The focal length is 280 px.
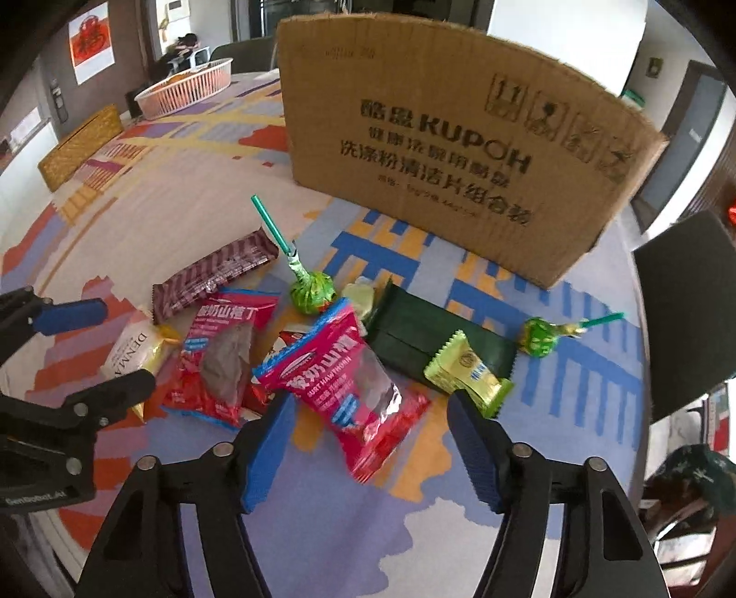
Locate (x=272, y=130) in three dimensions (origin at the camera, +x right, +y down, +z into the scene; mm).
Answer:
(-129, -239, 290)

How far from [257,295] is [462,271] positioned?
0.136m

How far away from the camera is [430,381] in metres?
0.145

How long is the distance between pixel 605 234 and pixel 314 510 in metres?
0.387

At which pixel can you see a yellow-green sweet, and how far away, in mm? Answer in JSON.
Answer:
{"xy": [467, 375], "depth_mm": 131}

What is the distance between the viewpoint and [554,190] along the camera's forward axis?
0.122m

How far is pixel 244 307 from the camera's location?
0.480ft

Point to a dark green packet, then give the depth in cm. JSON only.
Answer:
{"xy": [432, 335], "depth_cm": 15.4}

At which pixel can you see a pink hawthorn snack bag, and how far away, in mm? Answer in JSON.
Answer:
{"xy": [349, 391], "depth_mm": 115}

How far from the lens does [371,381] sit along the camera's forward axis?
120 millimetres

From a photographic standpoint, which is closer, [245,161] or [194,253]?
[194,253]

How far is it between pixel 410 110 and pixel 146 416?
0.781ft

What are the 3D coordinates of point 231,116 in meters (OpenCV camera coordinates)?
(-0.226, -0.322, 0.328)

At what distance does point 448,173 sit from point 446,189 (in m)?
0.013

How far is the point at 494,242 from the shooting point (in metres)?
0.179

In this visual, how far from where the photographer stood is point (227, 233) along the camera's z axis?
19.7 centimetres

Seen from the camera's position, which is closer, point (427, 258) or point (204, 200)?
point (427, 258)

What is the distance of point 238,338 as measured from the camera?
13.8cm

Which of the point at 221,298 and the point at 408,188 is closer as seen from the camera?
the point at 221,298

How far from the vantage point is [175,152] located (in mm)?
272
